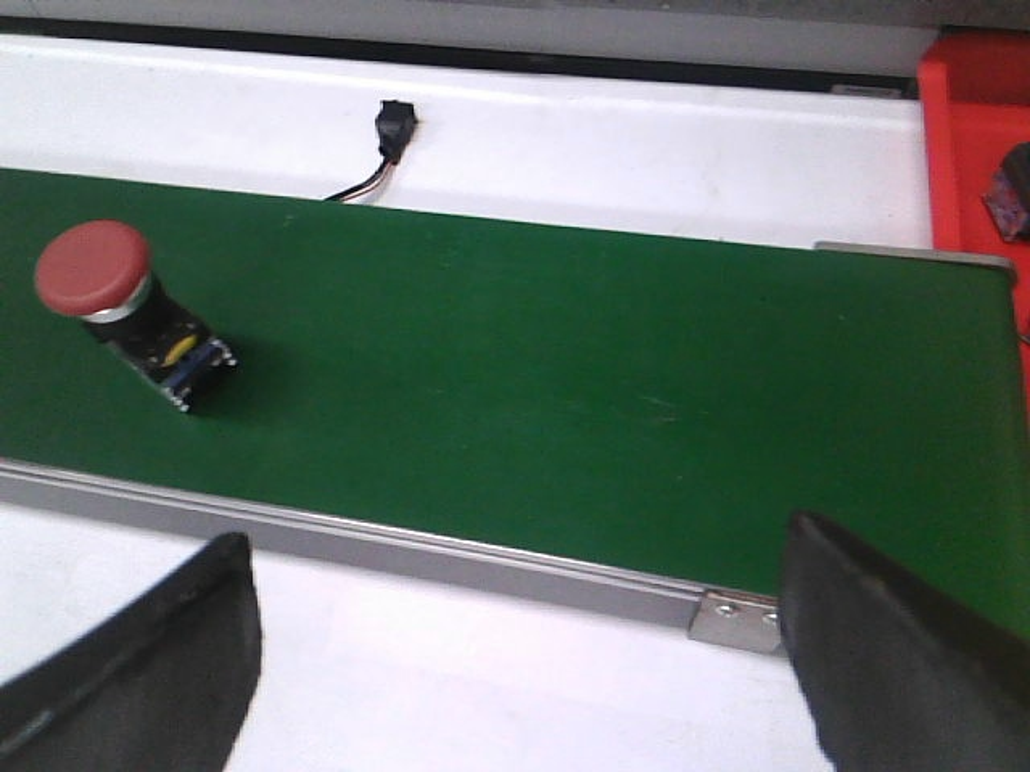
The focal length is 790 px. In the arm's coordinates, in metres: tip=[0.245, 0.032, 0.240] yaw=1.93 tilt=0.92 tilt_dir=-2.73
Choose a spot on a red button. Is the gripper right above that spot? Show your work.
Red button: at (90, 269)
Going straight down, the gripper lands at: (575, 757)
Offset right in the image ≈ -0.141 m
Offset up in the image ≈ 0.127 m
Image right, in the arm's axes = (cos(yaw), sin(yaw)) = (cos(1.93), sin(1.93)) = (-0.352, 0.936)
Image up, in the arm's axes = (-sin(yaw), cos(yaw)) = (-0.936, -0.352)
Move = offset right · image right + offset up · image up = -0.141 · (-0.352, 0.936) + 0.127 · (-0.936, -0.352) = (-0.069, -0.177) m
New position = tip + move = (0.245, 0.032) + (-0.069, -0.177) = (0.176, -0.145) m
Distance to move = √((-0.069)² + (-0.177)²) = 0.190 m
Lined up (within 0.02 m)? 0.190 ≥ 0.02, so no
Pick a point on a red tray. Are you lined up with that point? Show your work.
Red tray: at (974, 73)
Going straight down, the gripper lands at: (575, 757)
Offset right in the image ≈ 0.236 m
Offset up in the image ≈ 0.329 m
Image right, in the arm's axes = (cos(yaw), sin(yaw)) = (cos(1.93), sin(1.93)) = (-0.352, 0.936)
Image up, in the arm's axes = (-sin(yaw), cos(yaw)) = (-0.936, -0.352)
Move = offset right · image right + offset up · image up = 0.236 · (-0.352, 0.936) + 0.329 · (-0.936, -0.352) = (-0.391, 0.105) m
New position = tip + move = (0.245, 0.032) + (-0.391, 0.105) = (-0.146, 0.137) m
Distance to move = √((-0.391)² + 0.105²) = 0.405 m
Lined up (within 0.02 m)? 0.405 ≥ 0.02, so no
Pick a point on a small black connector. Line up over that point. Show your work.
Small black connector: at (395, 121)
Going straight down, the gripper lands at: (575, 757)
Offset right in the image ≈ -0.088 m
Offset up in the image ≈ 0.340 m
Image right, in the arm's axes = (cos(yaw), sin(yaw)) = (cos(1.93), sin(1.93)) = (-0.352, 0.936)
Image up, in the arm's axes = (-sin(yaw), cos(yaw)) = (-0.936, -0.352)
Move = offset right · image right + offset up · image up = -0.088 · (-0.352, 0.936) + 0.340 · (-0.936, -0.352) = (-0.287, -0.202) m
New position = tip + move = (0.245, 0.032) + (-0.287, -0.202) = (-0.042, -0.170) m
Distance to move = √((-0.287)² + (-0.202)²) = 0.351 m
Lined up before moving (within 0.02 m)? 0.351 ≥ 0.02, so no
